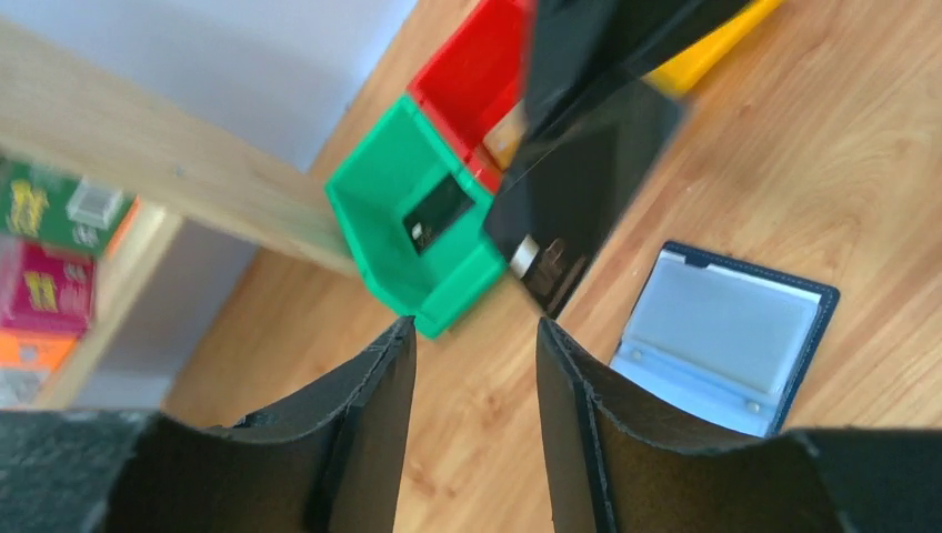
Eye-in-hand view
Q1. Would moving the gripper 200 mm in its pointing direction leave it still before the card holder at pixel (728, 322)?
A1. no

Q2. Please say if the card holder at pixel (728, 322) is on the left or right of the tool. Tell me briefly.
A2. In this image, the card holder at pixel (728, 322) sits on the gripper's right.

